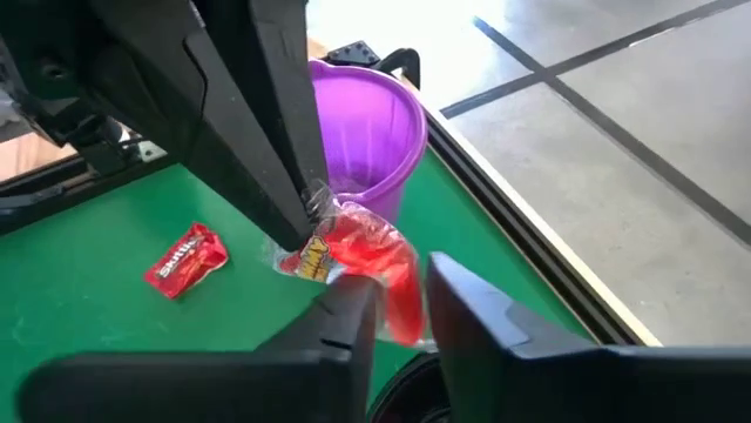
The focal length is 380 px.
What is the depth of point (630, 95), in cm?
168.6
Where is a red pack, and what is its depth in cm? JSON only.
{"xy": [196, 256], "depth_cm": 40.0}
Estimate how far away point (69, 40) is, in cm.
8.5
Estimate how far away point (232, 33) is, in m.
0.096
